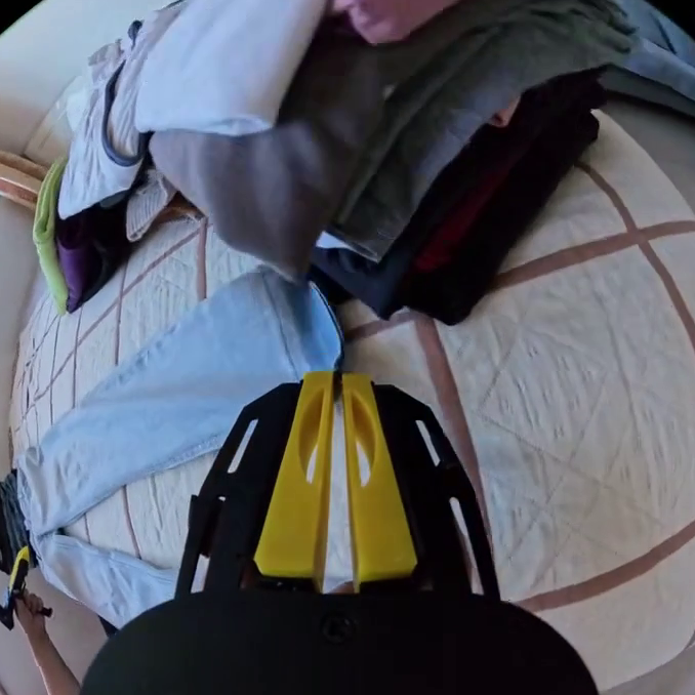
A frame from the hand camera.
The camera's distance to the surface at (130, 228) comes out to 28.0 cm.
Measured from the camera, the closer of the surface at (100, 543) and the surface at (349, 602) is the surface at (349, 602).
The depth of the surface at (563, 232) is 14.6 cm.
